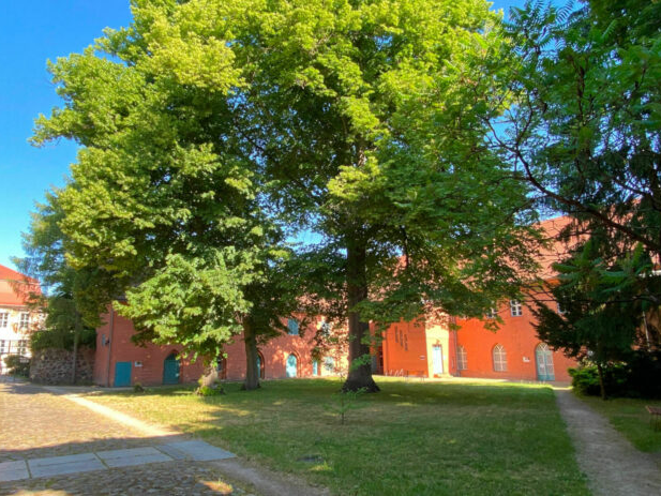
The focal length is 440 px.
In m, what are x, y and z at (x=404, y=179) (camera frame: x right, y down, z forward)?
(2.04, -1.91, 12.19)

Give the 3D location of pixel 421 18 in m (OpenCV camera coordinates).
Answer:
(3.23, -8.17, 15.65)

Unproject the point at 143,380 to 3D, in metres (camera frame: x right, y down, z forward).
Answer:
(-12.95, 9.16, 29.70)

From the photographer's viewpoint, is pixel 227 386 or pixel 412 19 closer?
pixel 412 19

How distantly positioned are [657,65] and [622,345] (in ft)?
48.6

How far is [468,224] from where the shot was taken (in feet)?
30.6

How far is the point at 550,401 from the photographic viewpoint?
55.9 ft

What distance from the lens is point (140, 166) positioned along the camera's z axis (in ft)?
52.8

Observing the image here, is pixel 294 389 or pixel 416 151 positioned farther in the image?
pixel 294 389

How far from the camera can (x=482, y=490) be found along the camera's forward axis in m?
5.63

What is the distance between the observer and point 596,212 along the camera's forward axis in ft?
15.0

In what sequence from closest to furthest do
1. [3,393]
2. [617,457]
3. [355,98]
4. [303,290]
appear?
[617,457] → [355,98] → [303,290] → [3,393]

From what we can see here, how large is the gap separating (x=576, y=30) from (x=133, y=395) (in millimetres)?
22178

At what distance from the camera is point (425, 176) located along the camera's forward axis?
665 cm

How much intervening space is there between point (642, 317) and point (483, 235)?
12.9 m

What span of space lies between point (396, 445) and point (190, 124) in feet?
45.0

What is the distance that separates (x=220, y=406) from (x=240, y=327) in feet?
11.8

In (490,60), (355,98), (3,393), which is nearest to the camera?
(490,60)

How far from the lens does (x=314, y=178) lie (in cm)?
1935

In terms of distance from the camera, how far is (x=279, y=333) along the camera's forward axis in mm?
23378

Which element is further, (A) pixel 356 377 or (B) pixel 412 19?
(A) pixel 356 377

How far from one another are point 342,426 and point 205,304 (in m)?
8.60

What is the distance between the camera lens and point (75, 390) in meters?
25.5
